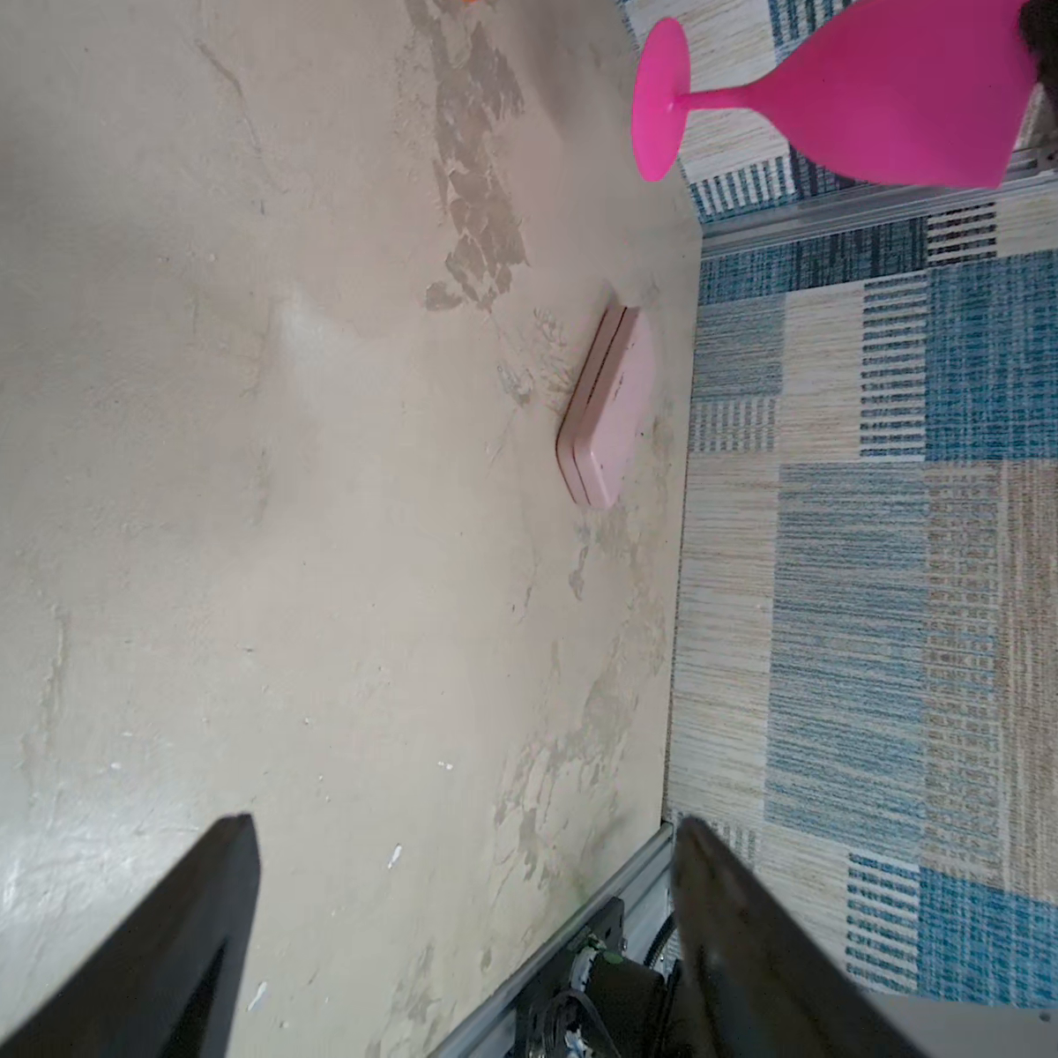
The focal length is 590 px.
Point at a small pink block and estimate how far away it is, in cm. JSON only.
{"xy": [602, 428], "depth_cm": 42.0}
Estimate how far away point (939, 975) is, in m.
0.593
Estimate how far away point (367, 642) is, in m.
0.267
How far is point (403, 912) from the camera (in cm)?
29.5
